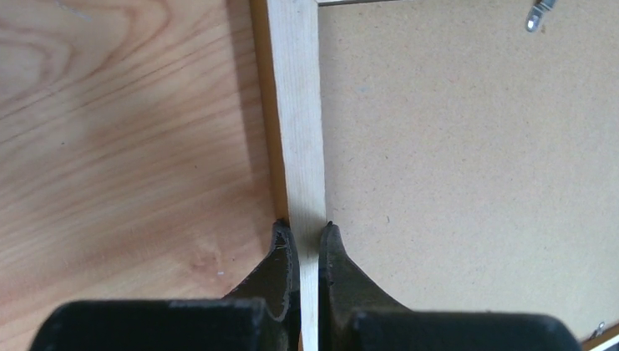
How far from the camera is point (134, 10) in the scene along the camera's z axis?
0.107 metres

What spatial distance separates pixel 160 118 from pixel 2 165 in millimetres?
48

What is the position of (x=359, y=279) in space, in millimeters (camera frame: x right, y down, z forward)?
(12, 26, 88)

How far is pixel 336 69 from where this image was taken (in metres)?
0.135

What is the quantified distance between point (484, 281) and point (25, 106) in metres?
0.244

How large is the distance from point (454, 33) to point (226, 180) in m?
0.109

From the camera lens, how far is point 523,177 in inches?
7.83

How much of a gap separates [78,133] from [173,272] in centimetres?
6.5

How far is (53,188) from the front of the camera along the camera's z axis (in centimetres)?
11.8

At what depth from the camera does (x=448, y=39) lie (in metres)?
0.148

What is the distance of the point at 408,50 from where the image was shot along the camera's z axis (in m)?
0.143

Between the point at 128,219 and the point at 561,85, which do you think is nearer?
the point at 128,219

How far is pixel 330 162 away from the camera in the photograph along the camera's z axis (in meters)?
0.148

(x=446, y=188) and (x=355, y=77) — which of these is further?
(x=446, y=188)

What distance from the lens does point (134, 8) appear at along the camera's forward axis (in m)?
0.107

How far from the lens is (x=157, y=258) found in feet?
0.467

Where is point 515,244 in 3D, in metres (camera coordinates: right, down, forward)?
(0.130, 0.043, 0.222)

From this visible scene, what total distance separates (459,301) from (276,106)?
17.8cm

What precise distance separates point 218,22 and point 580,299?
35.1 centimetres

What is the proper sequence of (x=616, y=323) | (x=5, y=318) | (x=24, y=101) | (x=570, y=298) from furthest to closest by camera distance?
1. (x=616, y=323)
2. (x=570, y=298)
3. (x=5, y=318)
4. (x=24, y=101)

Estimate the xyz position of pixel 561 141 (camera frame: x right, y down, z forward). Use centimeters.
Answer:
(14.2, -1.9, 20.0)

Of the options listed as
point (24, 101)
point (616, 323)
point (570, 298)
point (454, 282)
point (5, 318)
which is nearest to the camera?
point (24, 101)

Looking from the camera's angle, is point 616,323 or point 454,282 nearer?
point 454,282
